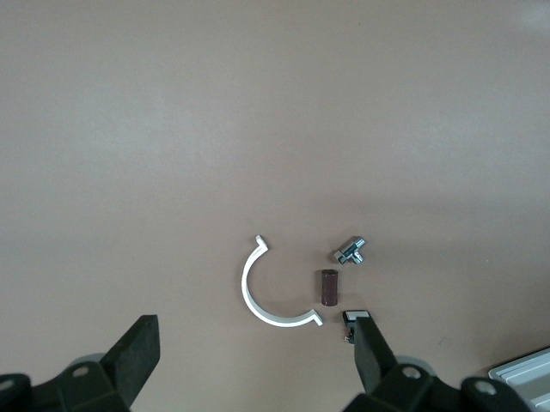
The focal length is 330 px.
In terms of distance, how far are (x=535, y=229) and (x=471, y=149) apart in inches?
7.86

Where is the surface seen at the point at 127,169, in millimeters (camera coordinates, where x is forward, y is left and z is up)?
(582, 263, 71)

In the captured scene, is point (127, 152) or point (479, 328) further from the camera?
point (479, 328)

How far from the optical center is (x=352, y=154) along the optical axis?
588 millimetres

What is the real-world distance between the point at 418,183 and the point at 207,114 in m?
0.392

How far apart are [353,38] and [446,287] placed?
1.583 ft

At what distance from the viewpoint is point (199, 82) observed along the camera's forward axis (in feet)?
1.853

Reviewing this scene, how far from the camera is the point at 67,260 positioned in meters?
0.601

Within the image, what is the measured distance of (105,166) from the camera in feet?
1.903

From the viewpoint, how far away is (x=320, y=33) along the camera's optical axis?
0.558 m

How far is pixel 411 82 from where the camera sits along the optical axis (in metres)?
0.574

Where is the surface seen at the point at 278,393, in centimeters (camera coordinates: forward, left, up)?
(64.8, -0.2, -36.1)

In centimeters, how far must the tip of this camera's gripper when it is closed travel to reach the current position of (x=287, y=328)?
49.4

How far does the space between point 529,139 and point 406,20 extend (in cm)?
30.7

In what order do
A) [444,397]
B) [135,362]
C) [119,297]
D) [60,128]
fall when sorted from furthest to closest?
[119,297], [60,128], [135,362], [444,397]

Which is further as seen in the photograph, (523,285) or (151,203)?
(523,285)

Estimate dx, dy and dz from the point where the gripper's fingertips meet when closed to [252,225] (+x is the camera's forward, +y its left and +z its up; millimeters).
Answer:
(437, 35, 34)

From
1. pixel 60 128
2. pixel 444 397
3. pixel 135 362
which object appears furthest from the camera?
pixel 60 128

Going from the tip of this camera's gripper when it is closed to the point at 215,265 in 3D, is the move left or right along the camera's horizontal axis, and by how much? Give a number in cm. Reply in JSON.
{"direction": "left", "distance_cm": 10.4}

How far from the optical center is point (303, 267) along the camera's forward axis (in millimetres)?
614

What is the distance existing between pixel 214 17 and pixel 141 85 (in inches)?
6.58

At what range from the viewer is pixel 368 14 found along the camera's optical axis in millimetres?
556

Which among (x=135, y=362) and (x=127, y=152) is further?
(x=127, y=152)

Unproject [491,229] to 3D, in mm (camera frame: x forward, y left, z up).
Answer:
(614, -398, -37)

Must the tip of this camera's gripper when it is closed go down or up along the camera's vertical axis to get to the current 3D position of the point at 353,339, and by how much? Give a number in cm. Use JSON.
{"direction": "down", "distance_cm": 18.0}

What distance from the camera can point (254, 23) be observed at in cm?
55.4

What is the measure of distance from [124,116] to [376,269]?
1.726 ft
